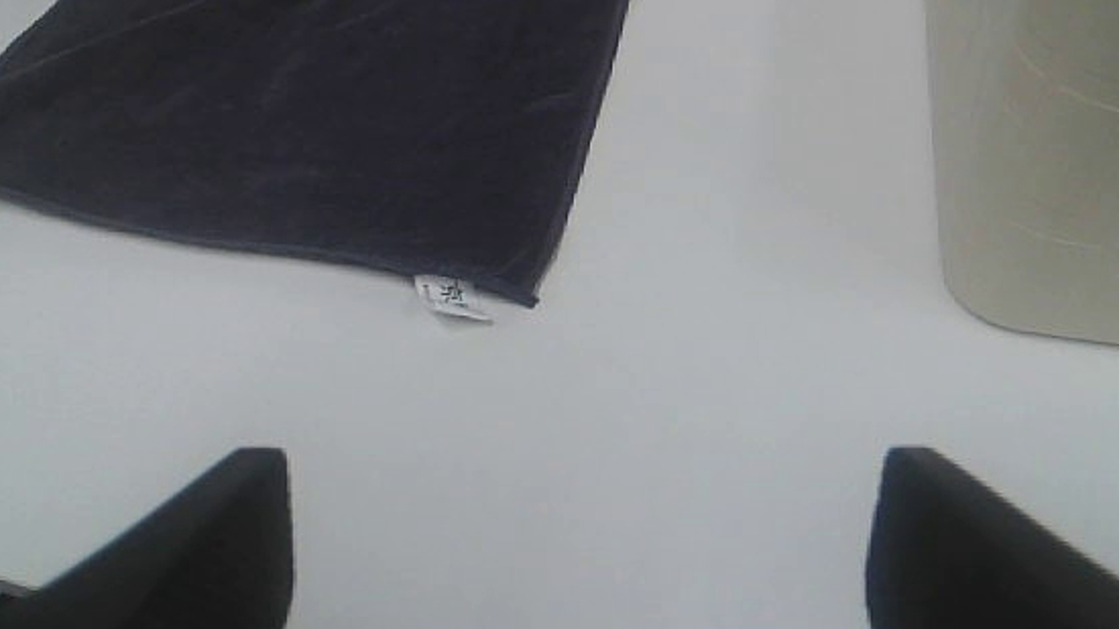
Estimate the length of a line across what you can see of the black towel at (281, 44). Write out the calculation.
True size ≈ 31.5 cm
Edge pixels: (57, 4), (600, 102)
Size in pixels = √((600 - 57)² + (102 - 4)²) = 552 px
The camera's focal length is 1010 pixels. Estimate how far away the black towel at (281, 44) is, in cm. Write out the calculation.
Depth = focal length × true size / size in pixels = 1010 × 31.5 / 552 = 57.6 cm
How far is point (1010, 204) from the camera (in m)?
0.38
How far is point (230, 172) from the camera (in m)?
0.49
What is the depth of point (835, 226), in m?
0.46
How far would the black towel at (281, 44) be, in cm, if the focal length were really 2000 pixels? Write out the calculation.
Depth = focal length × true size / size in pixels = 2000 × 31.5 / 552 = 114.1 cm
